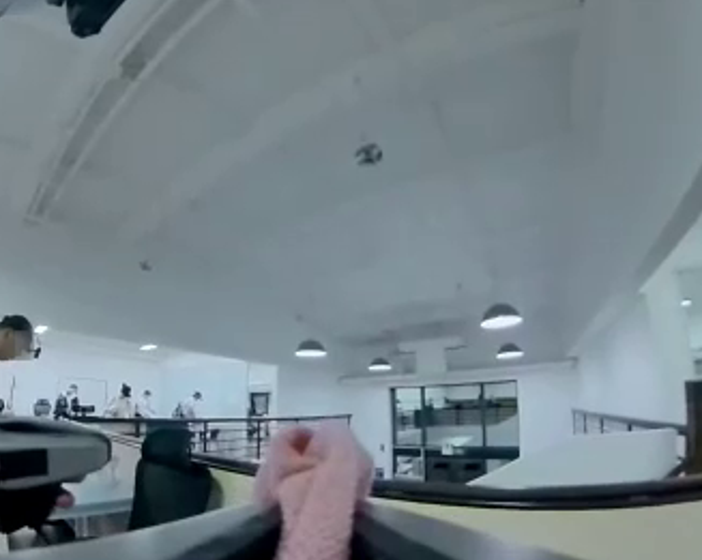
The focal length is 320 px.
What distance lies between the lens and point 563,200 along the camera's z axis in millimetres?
3666

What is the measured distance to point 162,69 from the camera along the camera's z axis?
206.4cm

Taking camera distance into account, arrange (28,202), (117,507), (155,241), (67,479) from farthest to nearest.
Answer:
1. (155,241)
2. (28,202)
3. (117,507)
4. (67,479)

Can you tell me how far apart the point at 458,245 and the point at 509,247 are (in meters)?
0.766

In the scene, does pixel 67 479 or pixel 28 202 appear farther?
pixel 28 202

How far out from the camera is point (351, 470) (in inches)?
3.54

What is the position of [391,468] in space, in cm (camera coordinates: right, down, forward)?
(98.2, 411.4, 640.3)

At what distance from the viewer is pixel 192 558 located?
0.048 m

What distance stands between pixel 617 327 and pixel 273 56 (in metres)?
4.493

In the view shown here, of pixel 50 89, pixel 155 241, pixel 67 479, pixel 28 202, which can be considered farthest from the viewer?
pixel 155 241

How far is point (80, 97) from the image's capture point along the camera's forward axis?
1895mm

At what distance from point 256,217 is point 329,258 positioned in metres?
1.250

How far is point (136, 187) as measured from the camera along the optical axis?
10.227 ft

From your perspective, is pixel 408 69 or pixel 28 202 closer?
pixel 408 69

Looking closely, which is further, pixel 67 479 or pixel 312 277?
pixel 312 277

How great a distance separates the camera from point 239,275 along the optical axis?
486.4 centimetres

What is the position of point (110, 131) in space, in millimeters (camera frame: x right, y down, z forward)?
(-2089, -1419, 2407)

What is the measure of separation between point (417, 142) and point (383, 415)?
5.366 meters

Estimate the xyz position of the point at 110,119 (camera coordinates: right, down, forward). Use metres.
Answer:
(-1.860, -1.373, 2.131)

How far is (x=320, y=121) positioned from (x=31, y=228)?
368.9 cm

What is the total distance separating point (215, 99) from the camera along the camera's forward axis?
2447 mm

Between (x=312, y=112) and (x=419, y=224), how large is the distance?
1978mm

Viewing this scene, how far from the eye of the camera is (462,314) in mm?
5999
